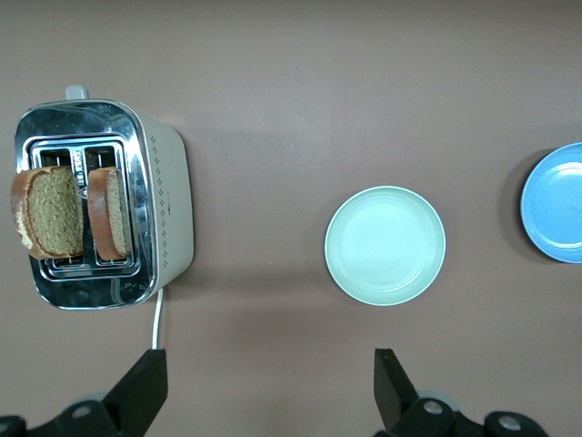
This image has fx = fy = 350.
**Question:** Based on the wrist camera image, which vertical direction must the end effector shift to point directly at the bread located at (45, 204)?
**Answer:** Up

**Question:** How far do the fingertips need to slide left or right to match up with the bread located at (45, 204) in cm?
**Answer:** 26.6 cm left

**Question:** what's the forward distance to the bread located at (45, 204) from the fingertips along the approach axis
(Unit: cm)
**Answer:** 22.9 cm

